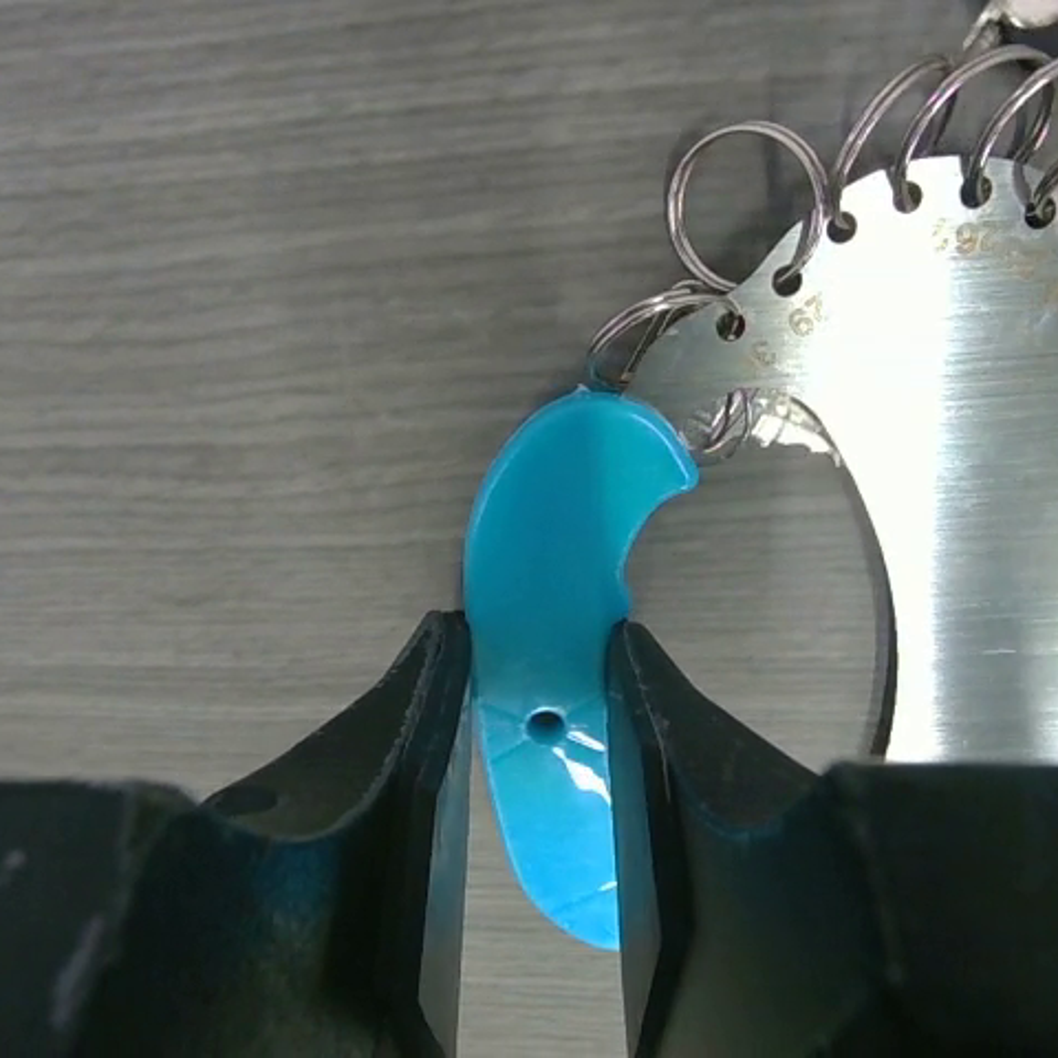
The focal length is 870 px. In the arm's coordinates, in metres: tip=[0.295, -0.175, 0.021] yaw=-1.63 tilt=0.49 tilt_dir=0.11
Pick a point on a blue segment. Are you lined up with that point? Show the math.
Blue segment: pixel (569, 494)
Spot straight below the gripper: (540, 639)
Offset right in the image ~ 0.005 m
Offset up in the image ~ 0.028 m
Image right, in the arm's axes = (cos(yaw), sin(yaw)) = (cos(-1.63), sin(-1.63)) = (-0.059, -0.998)
Image up, in the arm's axes = (-sin(yaw), cos(yaw)) = (0.998, -0.059)
Move = offset right * image right + offset up * image up = 0.005 * (-0.059, -0.998) + 0.028 * (0.998, -0.059) = (0.028, -0.007) m
New position = tip + move = (0.295, -0.175) + (0.028, -0.007) = (0.323, -0.182) m
Distance to move = sqrt(0.028**2 + (-0.007)**2) = 0.029 m
Lined up (within 0.02 m)? 0.029 >= 0.02, so no
